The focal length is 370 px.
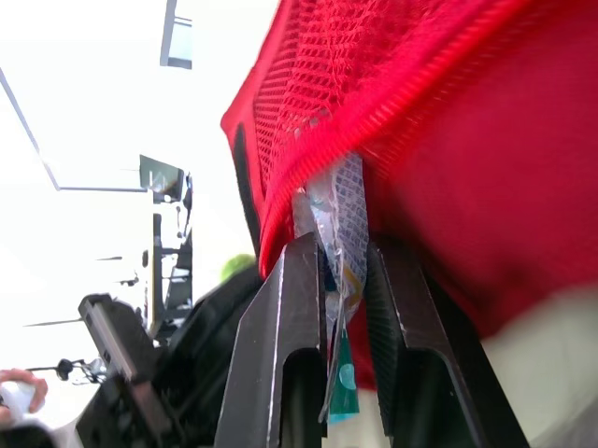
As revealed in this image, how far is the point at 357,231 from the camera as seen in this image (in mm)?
75

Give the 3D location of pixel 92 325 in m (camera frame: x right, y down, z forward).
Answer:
(-0.087, 0.042, 0.152)

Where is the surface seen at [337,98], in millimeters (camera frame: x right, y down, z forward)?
(9, -29, 84)

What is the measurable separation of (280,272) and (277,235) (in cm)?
2.7

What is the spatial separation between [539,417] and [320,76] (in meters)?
0.10

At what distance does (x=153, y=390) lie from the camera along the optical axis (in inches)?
5.13

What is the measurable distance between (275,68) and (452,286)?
10.7cm

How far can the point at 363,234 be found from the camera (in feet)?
0.25

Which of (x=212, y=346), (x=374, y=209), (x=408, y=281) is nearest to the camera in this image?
(x=408, y=281)

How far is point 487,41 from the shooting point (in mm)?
58

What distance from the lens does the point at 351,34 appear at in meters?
0.09

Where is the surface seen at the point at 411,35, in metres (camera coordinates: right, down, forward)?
(0.021, -0.036, 0.068)

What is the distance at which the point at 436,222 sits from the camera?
0.08m

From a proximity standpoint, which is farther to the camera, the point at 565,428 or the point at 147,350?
the point at 147,350

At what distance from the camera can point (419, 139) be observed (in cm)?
7.4

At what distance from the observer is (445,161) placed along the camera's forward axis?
73 millimetres

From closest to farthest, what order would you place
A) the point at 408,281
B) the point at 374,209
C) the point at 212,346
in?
the point at 408,281
the point at 374,209
the point at 212,346

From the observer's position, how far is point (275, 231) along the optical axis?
0.10 metres

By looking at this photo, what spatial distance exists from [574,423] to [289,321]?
7.0 cm

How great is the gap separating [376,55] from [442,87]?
0.061 ft

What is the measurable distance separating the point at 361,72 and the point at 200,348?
0.335 feet

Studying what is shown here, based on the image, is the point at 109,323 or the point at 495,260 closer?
the point at 495,260
